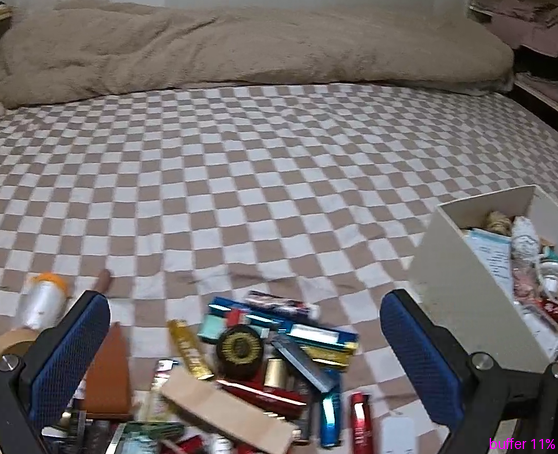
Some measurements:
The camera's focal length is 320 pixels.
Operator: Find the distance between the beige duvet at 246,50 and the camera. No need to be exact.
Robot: around 819 mm
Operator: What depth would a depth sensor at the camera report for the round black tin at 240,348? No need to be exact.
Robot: around 280 mm
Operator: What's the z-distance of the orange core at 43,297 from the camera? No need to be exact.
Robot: around 269 mm
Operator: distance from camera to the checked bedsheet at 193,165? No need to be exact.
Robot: around 538 mm
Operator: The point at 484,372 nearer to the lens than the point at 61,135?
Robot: yep
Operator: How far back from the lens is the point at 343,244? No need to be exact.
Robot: around 432 mm
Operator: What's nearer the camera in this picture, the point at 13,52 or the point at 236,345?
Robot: the point at 236,345
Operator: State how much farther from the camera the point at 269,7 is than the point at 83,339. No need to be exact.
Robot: around 890 mm
